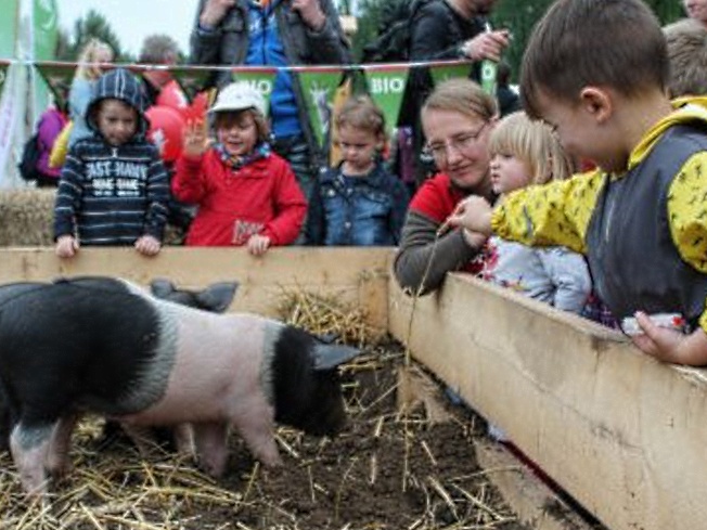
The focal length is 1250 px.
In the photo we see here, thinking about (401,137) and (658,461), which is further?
(401,137)

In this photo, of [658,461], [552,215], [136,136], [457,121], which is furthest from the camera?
[136,136]

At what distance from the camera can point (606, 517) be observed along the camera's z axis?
8.92 feet

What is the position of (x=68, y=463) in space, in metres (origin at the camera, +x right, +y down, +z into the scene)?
(-0.81, 0.57, 3.55)

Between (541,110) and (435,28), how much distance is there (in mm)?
4496

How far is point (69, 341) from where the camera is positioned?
128 inches

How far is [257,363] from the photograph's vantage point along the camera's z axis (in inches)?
143

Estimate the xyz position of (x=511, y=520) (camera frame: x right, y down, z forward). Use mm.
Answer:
(413, 670, 3292)

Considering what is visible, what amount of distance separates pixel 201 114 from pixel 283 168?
1267mm

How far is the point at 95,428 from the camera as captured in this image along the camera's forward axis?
4.14 metres

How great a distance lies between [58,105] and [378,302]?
14.1ft

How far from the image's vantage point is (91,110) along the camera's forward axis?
614cm

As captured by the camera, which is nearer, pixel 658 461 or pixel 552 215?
pixel 658 461

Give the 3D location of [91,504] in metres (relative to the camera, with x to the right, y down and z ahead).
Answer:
(-0.70, 0.64, 3.33)

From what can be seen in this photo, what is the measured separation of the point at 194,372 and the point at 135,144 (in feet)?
9.79

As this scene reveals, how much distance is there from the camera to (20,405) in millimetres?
3351

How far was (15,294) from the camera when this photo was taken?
337cm

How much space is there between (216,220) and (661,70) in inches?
161

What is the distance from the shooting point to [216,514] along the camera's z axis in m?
3.27

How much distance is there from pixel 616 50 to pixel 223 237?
4.10 m

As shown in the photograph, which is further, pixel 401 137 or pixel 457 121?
pixel 401 137

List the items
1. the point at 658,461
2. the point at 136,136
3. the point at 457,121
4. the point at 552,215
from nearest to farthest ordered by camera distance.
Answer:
the point at 658,461 → the point at 552,215 → the point at 457,121 → the point at 136,136

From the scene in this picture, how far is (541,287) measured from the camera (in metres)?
4.00
